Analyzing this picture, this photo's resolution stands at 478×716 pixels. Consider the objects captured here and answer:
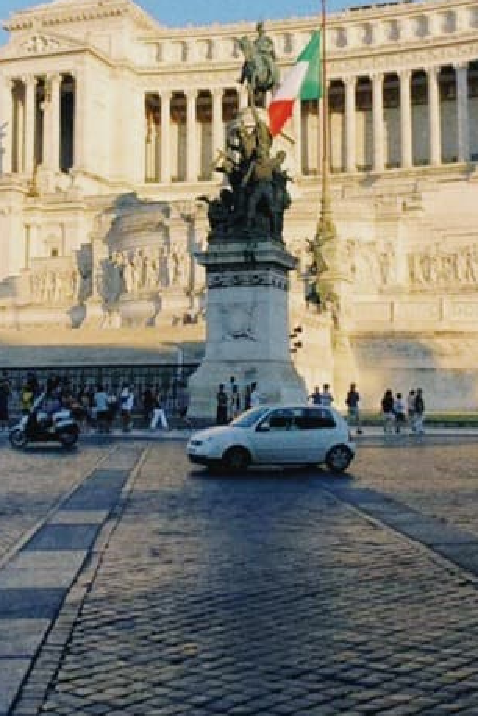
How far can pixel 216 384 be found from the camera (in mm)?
27832

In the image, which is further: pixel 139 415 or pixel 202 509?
pixel 139 415

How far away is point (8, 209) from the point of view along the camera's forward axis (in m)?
71.8

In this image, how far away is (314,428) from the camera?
1941cm

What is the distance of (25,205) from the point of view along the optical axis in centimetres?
7297

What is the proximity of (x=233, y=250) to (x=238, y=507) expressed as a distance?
13.5 m

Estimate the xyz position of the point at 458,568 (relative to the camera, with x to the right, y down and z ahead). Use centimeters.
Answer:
(181, 174, 973)

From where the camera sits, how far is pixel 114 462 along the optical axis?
68.4 feet

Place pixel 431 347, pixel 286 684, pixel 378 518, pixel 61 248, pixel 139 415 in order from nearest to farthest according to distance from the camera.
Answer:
1. pixel 286 684
2. pixel 378 518
3. pixel 139 415
4. pixel 431 347
5. pixel 61 248

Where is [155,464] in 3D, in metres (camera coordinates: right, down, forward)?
(-1.50, 1.89, 20.56)

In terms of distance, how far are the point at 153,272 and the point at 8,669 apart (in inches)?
2170

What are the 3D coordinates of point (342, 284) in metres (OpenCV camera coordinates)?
(3.92, -2.79, 43.36)

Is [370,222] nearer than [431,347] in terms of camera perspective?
No

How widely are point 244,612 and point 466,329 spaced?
33.3 m

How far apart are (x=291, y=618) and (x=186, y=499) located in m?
7.25

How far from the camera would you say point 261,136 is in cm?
2729

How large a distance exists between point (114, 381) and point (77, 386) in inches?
53.1

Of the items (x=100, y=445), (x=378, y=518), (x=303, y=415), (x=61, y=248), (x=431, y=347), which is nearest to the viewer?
(x=378, y=518)

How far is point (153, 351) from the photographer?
135ft

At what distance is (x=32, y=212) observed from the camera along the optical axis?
240 feet

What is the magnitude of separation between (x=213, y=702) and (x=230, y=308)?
21810 mm

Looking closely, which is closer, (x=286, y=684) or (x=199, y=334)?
(x=286, y=684)

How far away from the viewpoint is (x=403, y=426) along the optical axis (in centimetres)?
3355
